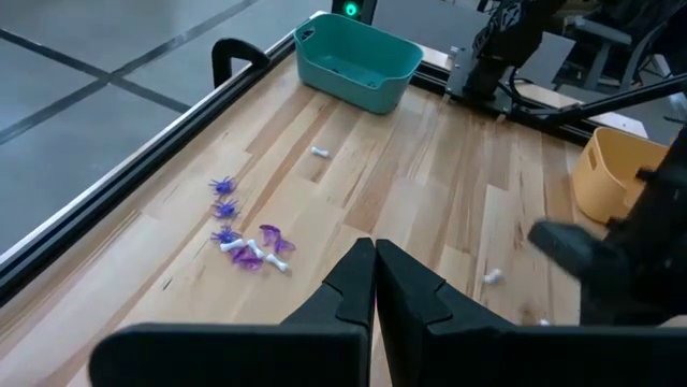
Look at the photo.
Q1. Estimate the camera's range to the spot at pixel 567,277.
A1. 43.5 centimeters

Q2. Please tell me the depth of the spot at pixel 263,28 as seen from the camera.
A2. 257.6 centimeters

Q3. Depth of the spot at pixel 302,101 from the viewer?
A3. 57.7 centimeters

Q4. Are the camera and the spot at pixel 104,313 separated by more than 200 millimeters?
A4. yes

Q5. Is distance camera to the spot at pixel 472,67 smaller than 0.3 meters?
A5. no

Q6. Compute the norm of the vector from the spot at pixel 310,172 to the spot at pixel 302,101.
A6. 16.2 centimeters

